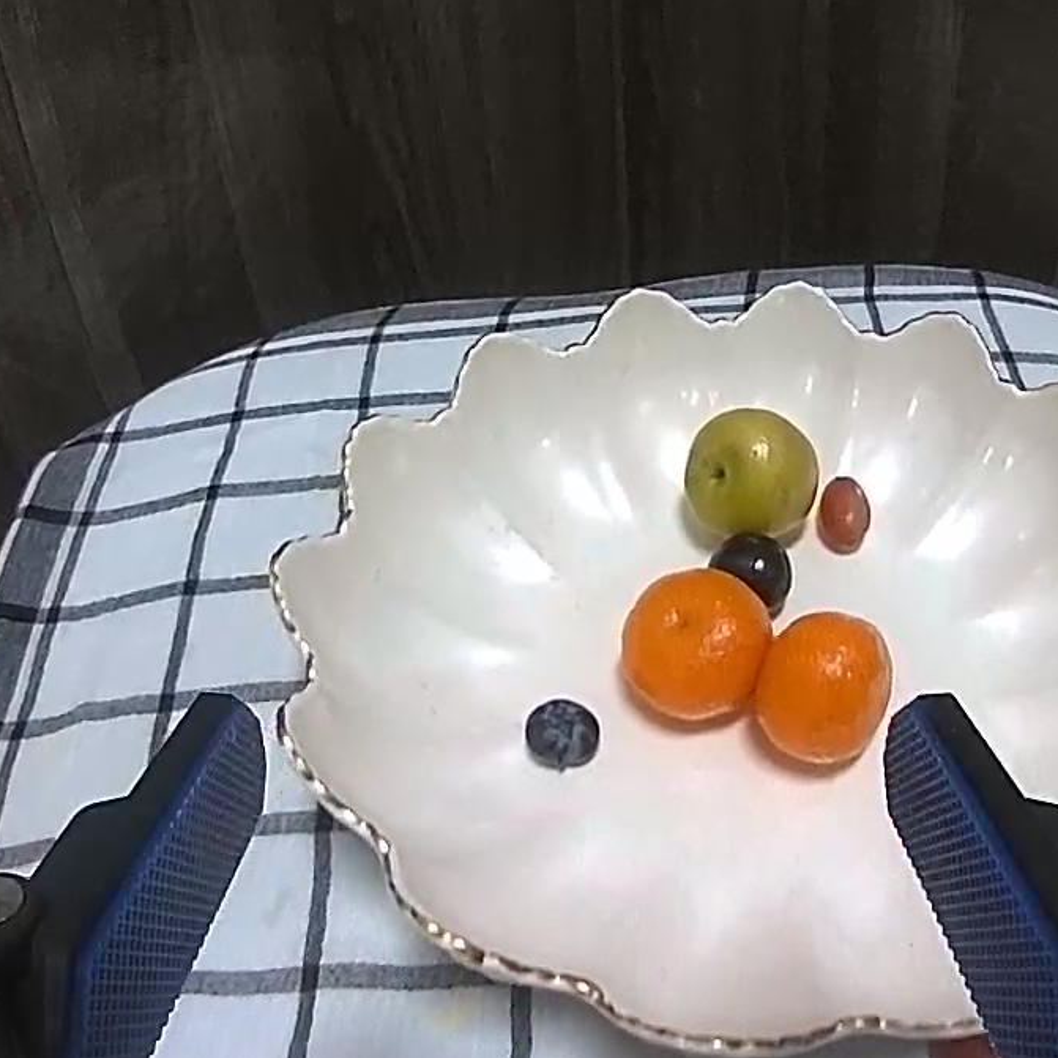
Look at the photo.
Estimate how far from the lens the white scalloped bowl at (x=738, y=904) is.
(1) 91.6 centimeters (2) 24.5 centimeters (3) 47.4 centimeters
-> (2)
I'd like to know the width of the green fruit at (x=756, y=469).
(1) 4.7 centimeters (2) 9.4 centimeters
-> (1)
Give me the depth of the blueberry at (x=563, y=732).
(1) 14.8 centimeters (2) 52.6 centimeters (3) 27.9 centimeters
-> (3)
